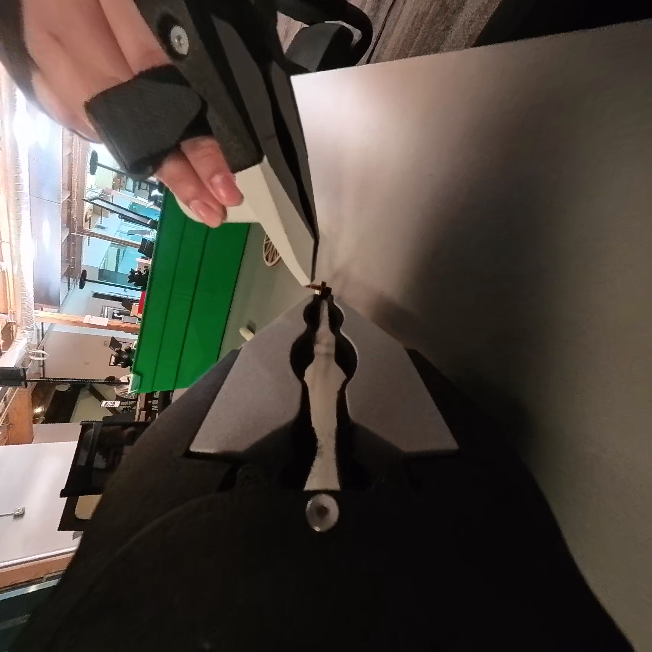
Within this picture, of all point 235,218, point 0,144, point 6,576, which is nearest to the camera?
point 235,218

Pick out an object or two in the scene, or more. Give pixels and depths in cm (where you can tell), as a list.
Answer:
- grey table [494,176]: 10.4 cm
- tiny wooden peg [317,286]
- green box [187,300]: 35.6 cm

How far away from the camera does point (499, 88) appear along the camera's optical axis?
10.7 centimetres

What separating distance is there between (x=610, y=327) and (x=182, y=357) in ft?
1.342

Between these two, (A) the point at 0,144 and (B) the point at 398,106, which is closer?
(B) the point at 398,106

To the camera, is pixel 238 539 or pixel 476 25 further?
pixel 476 25

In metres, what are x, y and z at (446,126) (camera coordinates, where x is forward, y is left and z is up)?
(0.126, -0.055, 0.092)

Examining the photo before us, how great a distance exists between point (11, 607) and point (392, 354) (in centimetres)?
225.0

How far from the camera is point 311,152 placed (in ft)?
0.804

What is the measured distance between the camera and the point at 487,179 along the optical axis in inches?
4.17

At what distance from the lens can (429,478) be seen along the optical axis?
59 mm

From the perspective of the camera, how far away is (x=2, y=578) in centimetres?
306.7

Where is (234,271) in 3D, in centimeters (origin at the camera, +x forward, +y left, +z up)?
(37.9, 12.6, 7.5)

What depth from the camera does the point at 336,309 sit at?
0.401 ft

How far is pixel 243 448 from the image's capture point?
6.4 centimetres

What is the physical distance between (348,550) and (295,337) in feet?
0.218

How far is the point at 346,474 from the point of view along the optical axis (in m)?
0.145

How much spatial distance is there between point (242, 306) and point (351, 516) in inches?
12.62
